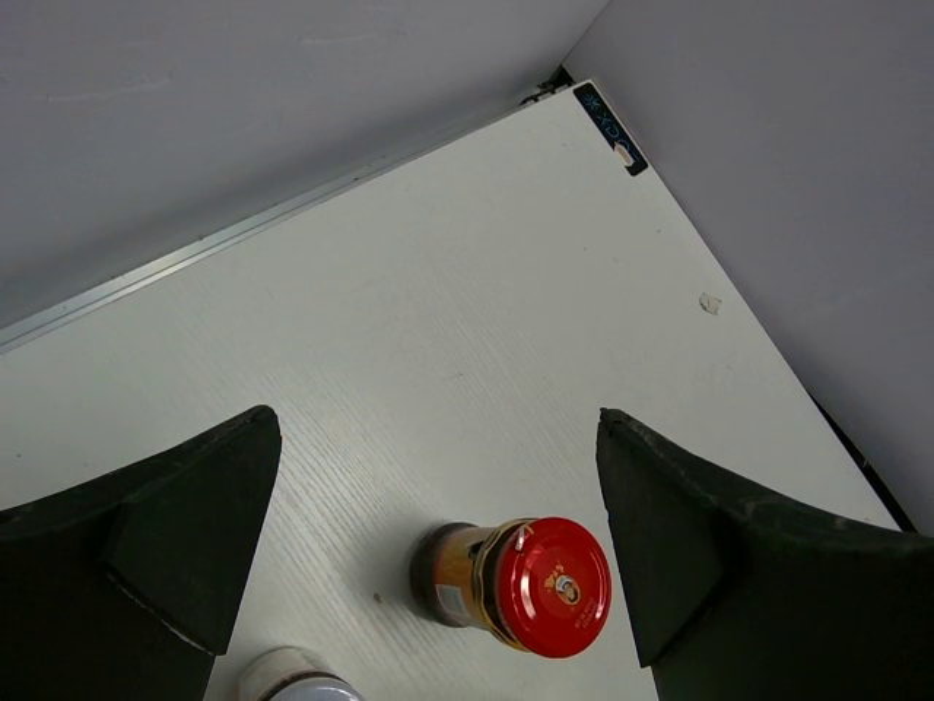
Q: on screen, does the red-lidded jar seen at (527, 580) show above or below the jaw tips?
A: below
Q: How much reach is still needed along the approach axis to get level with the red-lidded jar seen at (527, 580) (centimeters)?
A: 0.8 cm
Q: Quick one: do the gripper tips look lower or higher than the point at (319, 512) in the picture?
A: higher
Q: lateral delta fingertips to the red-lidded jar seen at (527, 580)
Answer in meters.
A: 0.039 m to the right
